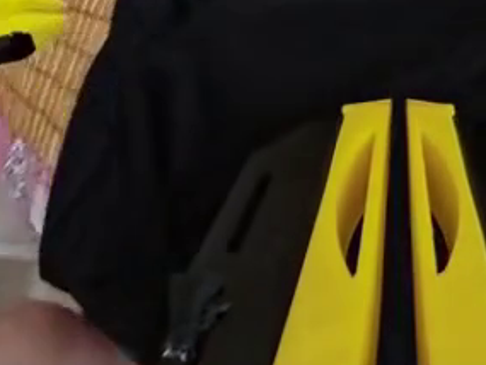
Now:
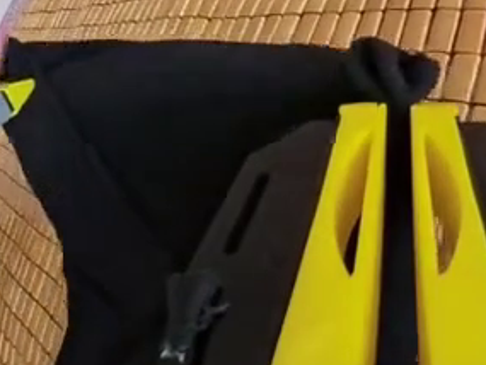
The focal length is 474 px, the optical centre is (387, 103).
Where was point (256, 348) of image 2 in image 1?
on the gripper
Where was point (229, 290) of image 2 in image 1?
on the gripper
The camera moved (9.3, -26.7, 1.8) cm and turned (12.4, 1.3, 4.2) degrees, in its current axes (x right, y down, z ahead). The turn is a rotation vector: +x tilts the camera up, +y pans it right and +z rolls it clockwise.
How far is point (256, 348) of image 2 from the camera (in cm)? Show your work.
Match in image 1: it moves with the camera, so can't triangulate
Depth by eye ≈ 6.3 cm
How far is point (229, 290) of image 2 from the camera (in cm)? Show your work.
Match in image 1: it moves with the camera, so can't triangulate
Depth by eye ≈ 7.1 cm
